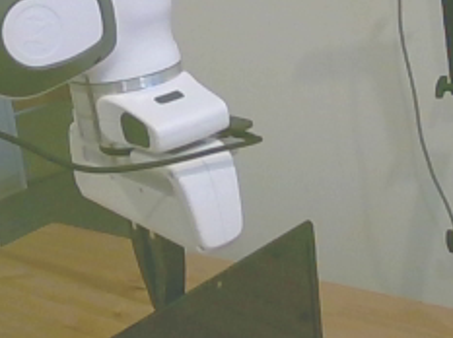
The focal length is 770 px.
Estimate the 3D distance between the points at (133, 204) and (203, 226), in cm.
9.5
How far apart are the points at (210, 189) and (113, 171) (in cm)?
11.7
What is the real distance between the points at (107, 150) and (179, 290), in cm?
13.9
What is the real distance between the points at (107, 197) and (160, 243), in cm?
6.7
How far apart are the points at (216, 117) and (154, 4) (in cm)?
9.2
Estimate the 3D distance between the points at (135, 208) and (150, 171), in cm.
4.8
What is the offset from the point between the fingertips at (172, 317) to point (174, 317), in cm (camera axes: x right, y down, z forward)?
0.2, -0.2, -0.9
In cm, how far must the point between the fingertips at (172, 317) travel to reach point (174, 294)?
3.0
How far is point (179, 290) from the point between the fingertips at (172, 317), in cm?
3.1
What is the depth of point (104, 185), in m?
0.64
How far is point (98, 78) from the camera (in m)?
0.55
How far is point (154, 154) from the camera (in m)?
0.54
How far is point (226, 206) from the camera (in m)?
0.54
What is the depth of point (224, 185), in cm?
53.5
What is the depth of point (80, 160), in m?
0.67
